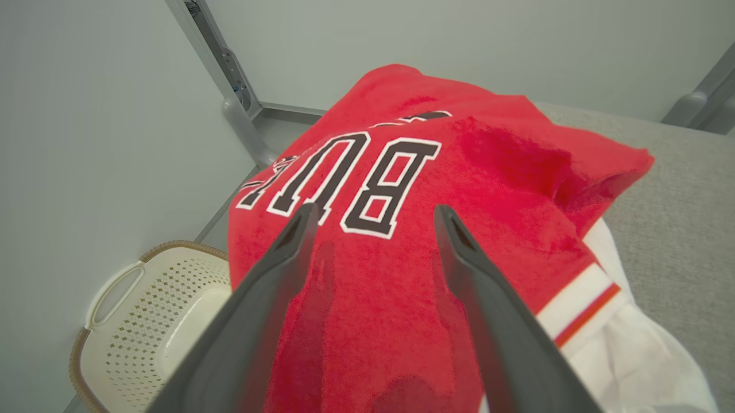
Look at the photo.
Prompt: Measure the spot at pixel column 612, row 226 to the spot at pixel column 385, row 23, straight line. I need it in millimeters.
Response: 499mm

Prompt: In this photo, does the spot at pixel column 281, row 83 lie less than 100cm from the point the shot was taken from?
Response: yes

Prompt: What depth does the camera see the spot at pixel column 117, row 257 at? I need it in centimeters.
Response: 42.0cm

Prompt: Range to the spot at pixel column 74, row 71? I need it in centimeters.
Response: 31.6cm

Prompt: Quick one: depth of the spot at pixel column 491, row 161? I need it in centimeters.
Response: 15.2cm

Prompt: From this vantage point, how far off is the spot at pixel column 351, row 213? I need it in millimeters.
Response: 147mm

